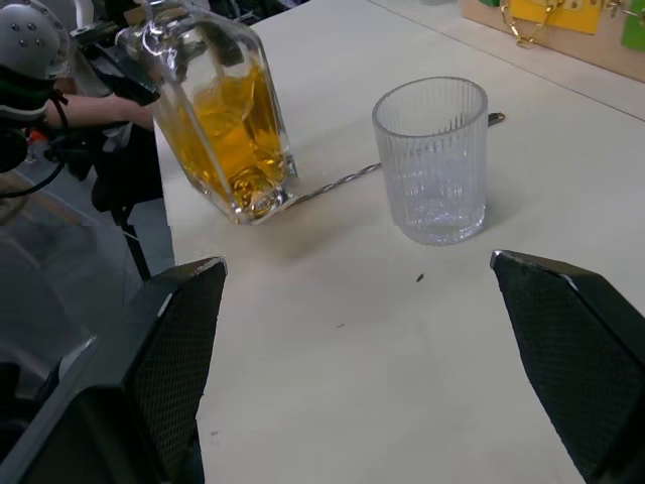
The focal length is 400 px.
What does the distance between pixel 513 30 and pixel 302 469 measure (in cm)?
47.8

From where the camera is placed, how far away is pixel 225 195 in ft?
0.833

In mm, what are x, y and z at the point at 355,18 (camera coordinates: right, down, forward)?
(51, -341, 611)

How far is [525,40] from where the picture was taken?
427 mm

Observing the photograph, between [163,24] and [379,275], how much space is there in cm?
19.8

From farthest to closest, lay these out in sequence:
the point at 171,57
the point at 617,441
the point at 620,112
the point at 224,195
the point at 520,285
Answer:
the point at 620,112, the point at 224,195, the point at 171,57, the point at 520,285, the point at 617,441

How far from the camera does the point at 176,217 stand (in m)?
0.378

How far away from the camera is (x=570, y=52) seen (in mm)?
390

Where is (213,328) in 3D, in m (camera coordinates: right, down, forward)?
(-0.026, 0.021, 0.094)

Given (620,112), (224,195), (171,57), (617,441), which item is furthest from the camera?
(620,112)

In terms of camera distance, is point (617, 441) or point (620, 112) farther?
point (620, 112)

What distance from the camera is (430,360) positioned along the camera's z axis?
224 millimetres

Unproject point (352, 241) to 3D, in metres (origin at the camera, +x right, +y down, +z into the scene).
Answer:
(0.023, 0.003, 0.304)

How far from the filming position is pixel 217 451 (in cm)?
22.1

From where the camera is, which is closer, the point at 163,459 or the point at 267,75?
the point at 163,459

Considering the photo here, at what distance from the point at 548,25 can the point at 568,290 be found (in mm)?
439

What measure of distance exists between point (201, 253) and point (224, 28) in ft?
0.606

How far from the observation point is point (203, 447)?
223 mm

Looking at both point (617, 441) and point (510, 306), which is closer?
point (617, 441)

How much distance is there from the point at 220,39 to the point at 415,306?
0.624ft

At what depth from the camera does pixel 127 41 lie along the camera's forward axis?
23.0cm

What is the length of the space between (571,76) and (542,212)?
186 mm

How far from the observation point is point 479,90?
23.4cm
